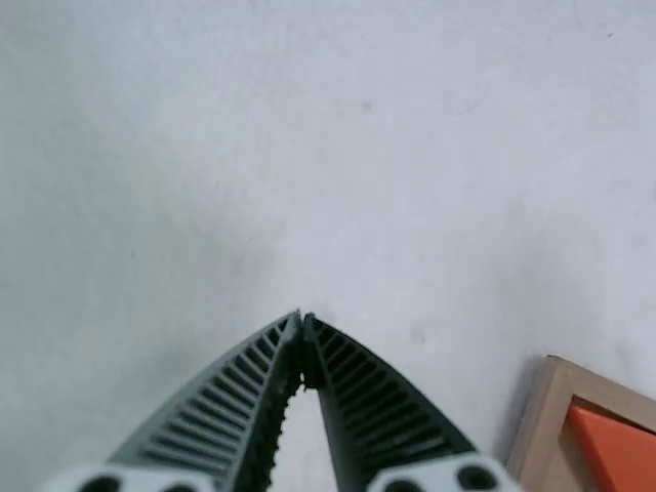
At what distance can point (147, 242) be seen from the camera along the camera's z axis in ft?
0.508

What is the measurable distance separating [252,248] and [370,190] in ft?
0.155

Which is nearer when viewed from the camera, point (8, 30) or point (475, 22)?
point (8, 30)

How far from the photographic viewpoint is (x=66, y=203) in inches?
6.04

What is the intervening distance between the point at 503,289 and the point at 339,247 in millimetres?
62

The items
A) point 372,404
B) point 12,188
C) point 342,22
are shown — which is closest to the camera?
point 372,404

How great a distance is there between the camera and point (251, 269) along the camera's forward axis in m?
0.158

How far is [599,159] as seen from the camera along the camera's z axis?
18.1 centimetres

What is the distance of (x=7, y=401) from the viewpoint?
0.142 metres

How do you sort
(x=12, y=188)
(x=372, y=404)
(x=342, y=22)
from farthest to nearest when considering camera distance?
(x=342, y=22) > (x=12, y=188) > (x=372, y=404)

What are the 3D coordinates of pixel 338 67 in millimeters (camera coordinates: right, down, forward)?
(4, -67, 174)

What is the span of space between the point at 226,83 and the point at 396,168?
69mm

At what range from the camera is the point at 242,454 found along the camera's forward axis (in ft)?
0.260

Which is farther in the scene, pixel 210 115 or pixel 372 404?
pixel 210 115

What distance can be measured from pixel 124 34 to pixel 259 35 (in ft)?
0.156

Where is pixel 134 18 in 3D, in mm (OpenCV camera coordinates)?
(-69, -82, 167)

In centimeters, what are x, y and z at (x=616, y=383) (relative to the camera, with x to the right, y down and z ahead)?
(10.0, 4.8, 16.1)

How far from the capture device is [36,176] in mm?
154

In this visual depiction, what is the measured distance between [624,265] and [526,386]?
61 mm

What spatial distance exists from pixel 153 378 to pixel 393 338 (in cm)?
8.0

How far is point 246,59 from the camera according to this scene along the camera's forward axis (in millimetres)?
170

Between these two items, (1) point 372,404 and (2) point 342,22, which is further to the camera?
(2) point 342,22

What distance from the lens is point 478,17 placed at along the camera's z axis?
18.4 cm
